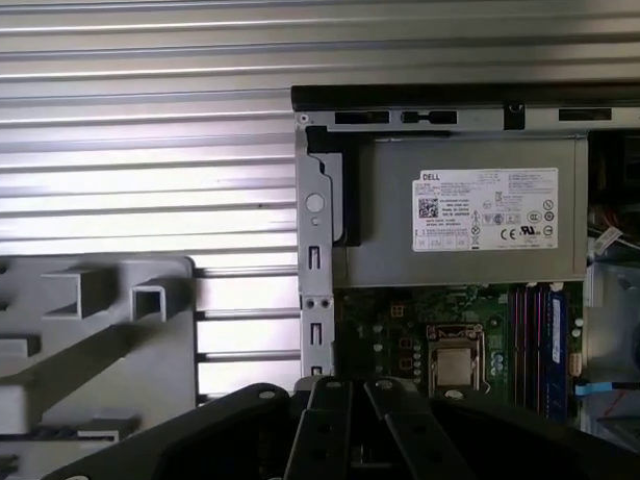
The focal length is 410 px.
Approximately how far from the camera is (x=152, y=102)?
364mm

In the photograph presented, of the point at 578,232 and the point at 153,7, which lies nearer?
the point at 578,232

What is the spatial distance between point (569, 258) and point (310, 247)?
0.139 meters

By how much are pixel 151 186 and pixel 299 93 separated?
0.727 feet

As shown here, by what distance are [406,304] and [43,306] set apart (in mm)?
327

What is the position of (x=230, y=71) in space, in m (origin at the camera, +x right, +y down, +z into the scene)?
(-0.079, -0.148, 0.362)

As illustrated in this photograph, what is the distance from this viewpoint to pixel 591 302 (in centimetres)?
37.2

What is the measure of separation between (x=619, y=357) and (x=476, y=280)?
0.275 meters

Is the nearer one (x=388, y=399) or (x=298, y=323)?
(x=388, y=399)

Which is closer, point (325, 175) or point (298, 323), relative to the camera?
point (325, 175)

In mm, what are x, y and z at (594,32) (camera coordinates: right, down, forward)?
(241, -182, 360)

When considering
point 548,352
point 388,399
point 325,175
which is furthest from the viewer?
point 548,352

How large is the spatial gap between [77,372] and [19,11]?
31.6 centimetres

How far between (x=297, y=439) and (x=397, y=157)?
15.9cm

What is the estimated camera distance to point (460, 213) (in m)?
0.217

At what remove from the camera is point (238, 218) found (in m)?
0.370

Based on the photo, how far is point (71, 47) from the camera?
361 mm

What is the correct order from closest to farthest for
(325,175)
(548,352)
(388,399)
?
1. (388,399)
2. (325,175)
3. (548,352)

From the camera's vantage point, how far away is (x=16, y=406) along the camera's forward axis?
0.232 m

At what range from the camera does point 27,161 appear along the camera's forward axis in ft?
1.206

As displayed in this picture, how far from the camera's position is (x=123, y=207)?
36.9 cm

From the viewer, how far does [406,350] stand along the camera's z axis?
1.193 feet

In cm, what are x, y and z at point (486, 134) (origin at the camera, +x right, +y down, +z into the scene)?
(8.5, -5.4, 21.0)
